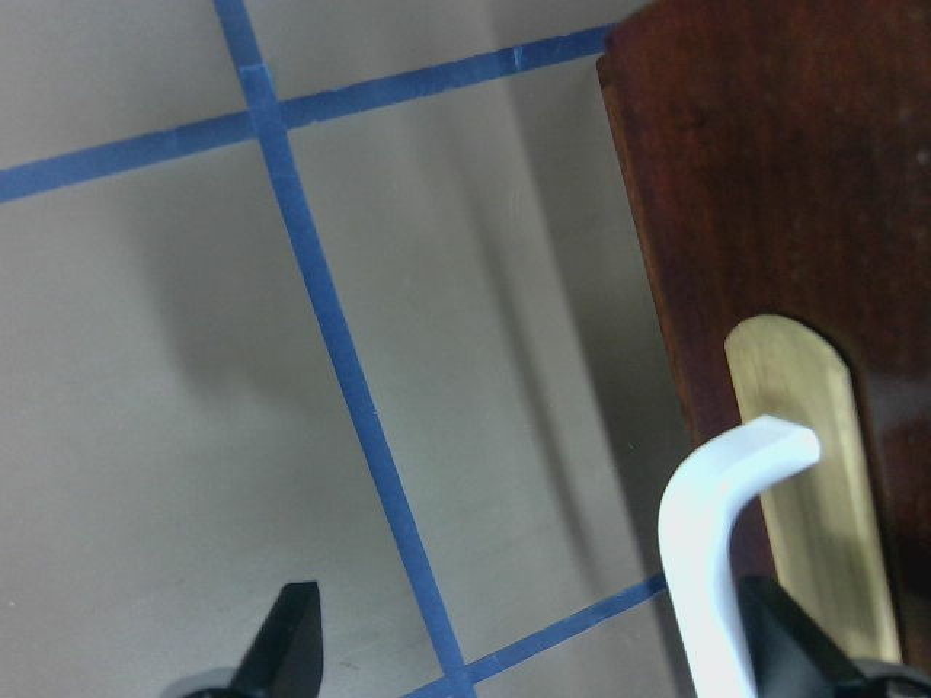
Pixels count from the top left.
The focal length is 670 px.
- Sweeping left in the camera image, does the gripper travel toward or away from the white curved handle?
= away from
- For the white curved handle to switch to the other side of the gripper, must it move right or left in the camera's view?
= left
